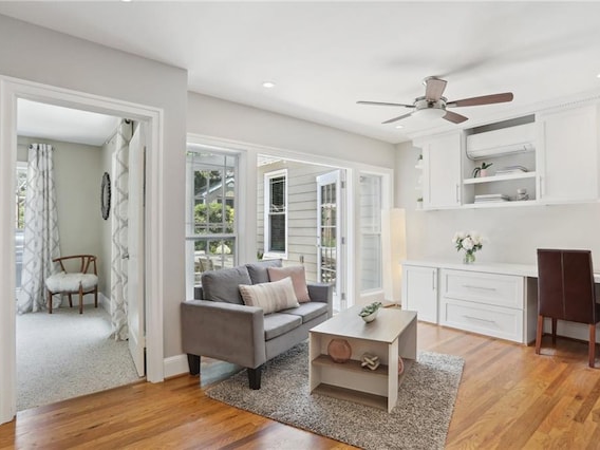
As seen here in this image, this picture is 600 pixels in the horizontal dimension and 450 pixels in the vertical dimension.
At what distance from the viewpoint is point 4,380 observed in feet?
7.95

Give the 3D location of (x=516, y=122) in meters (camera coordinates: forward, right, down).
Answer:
(4.52, 2.63, -1.25)

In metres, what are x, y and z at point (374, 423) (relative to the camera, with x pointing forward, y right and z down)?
(2.32, 0.46, 1.22)

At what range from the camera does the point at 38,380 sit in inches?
120

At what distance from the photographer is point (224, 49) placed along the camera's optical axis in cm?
286

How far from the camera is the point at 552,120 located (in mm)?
3904

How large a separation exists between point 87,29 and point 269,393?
9.19ft

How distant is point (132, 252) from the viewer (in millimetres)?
3450

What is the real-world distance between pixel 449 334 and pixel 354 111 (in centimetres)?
277

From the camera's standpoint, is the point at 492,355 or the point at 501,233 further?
the point at 501,233

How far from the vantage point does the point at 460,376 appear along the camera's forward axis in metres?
3.03

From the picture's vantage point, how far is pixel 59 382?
3018mm

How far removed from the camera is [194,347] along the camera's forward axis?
310cm

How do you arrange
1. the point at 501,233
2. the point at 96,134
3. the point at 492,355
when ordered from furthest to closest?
the point at 96,134 > the point at 501,233 > the point at 492,355

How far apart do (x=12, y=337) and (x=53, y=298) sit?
369 cm

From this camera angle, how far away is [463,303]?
4393 millimetres

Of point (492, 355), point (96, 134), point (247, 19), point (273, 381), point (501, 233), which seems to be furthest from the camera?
point (96, 134)

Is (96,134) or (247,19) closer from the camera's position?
(247,19)

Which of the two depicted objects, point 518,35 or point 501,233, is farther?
point 501,233

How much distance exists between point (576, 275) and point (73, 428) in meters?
4.04

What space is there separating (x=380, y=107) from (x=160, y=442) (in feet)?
11.8

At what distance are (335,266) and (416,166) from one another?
6.00ft

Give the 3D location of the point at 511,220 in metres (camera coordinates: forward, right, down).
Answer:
(4.52, 2.58, -0.06)
